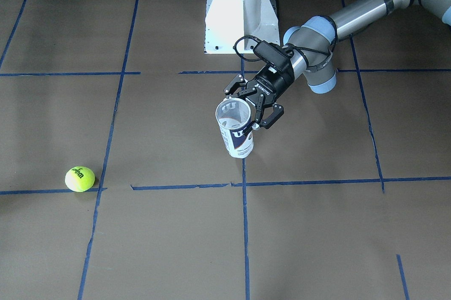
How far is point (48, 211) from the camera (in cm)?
78.0
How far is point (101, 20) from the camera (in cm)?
106.1
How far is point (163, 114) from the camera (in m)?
0.916
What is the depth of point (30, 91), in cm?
92.5
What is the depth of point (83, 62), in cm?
98.0
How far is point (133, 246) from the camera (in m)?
0.754
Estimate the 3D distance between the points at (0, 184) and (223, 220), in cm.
62.0
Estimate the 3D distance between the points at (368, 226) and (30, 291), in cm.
86.3
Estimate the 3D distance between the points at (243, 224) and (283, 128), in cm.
31.8
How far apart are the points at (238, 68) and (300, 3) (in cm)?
39.6
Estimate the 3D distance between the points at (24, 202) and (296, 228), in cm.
72.9
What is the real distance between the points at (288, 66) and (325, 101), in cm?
33.6
